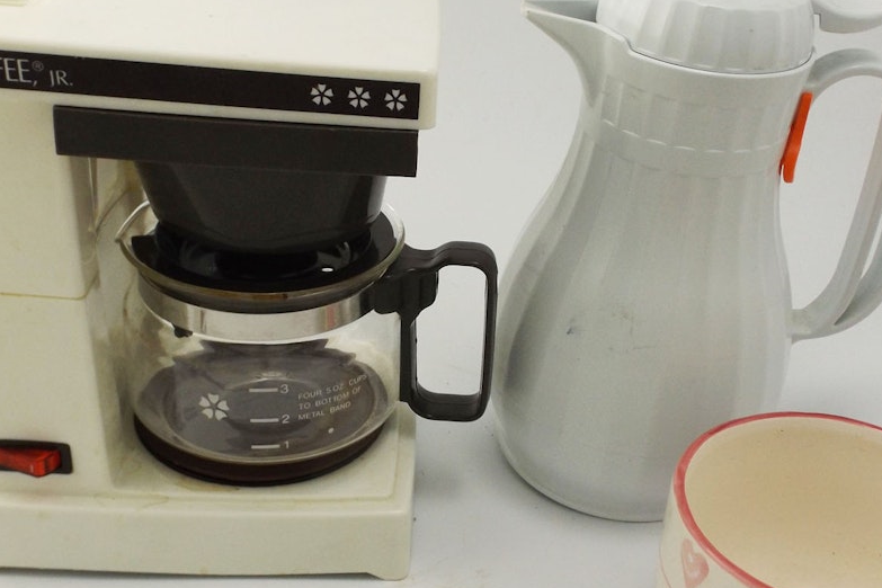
| measured depth of the white thermal carafe near [682, 224] (centimetres) | 74.2 |
| the glass carafe handle near [418, 297] maximum length (centimetres) | 7.4 |
